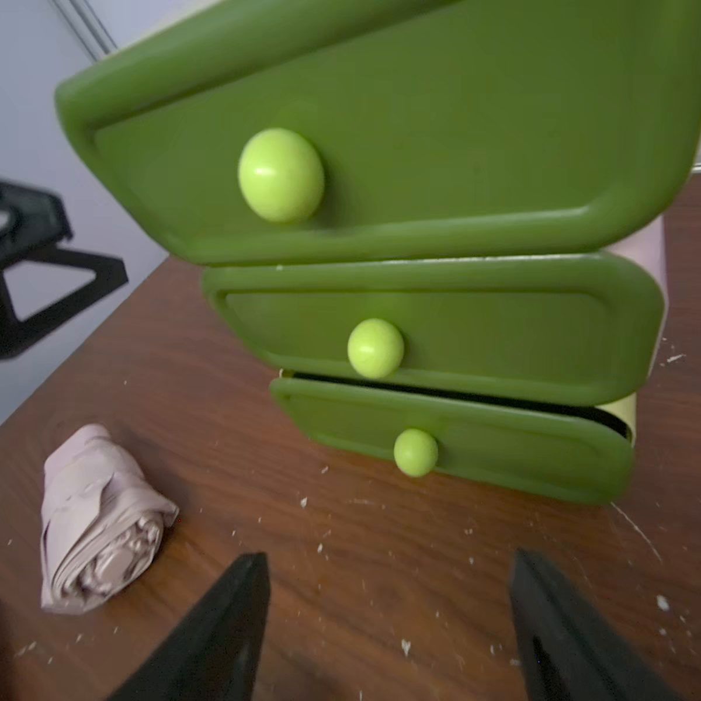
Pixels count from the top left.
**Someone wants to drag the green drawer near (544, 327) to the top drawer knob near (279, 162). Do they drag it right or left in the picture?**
left

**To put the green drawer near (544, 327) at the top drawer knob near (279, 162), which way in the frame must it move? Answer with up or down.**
up

